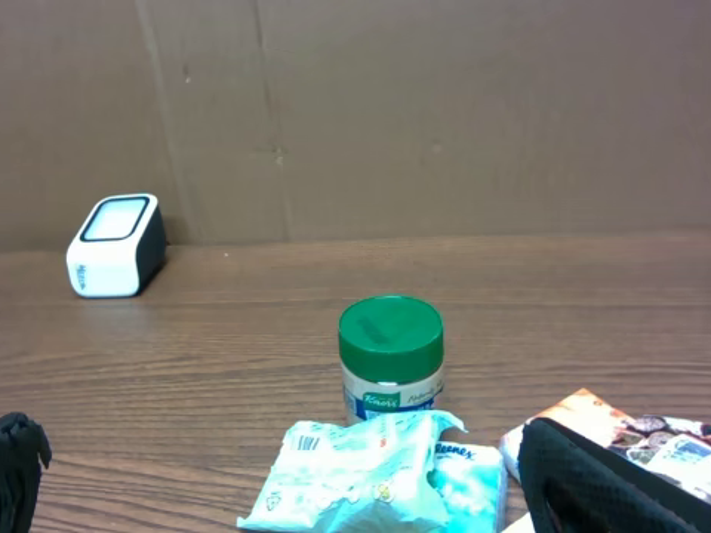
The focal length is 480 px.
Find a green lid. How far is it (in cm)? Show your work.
Pixel: (391, 324)
Endpoints: (339, 339), (442, 339)
Span in pixels = 442 − 339 = 103 px
Actual span ≈ 6.0 cm
Distance from the camera = focal length × actual span / span in pixels = 480 × 6.0 / 103 = 28.0 cm
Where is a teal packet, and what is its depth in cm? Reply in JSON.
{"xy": [467, 478], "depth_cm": 25.7}
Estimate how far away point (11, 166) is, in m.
0.70
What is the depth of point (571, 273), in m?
0.49
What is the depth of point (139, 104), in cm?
61.5
